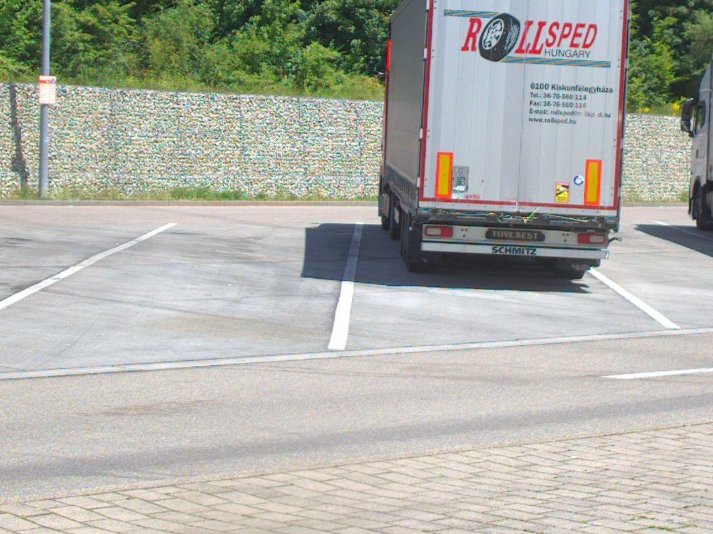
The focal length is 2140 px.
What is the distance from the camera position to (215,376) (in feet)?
53.6

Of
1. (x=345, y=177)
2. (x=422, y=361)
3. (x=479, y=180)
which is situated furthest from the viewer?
(x=345, y=177)

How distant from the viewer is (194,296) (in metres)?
23.8

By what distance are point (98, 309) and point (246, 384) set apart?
6238 mm

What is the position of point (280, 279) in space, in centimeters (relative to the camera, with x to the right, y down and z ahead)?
(-95, 15, 2692)

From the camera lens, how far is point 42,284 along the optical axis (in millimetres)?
24696

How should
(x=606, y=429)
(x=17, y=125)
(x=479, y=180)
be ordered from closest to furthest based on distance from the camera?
(x=606, y=429)
(x=479, y=180)
(x=17, y=125)

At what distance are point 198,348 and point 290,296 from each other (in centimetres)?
569

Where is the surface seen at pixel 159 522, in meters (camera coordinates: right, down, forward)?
(-0.78, 1.01, 8.52)

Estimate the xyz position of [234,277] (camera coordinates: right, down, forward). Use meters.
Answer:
(-1.52, 0.13, 26.69)

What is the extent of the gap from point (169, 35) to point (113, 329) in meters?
35.0

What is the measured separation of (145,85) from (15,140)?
4.10 metres

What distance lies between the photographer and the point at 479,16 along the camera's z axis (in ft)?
86.8

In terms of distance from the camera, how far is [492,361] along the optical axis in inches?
704

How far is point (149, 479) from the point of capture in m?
10.5

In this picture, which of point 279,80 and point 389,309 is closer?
point 389,309

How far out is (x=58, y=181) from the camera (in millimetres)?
48655

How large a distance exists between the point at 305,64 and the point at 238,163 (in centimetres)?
652

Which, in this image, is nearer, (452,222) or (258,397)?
(258,397)

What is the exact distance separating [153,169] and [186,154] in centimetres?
105

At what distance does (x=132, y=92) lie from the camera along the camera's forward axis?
50497mm

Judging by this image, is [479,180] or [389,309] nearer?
[389,309]

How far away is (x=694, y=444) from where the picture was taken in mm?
11198
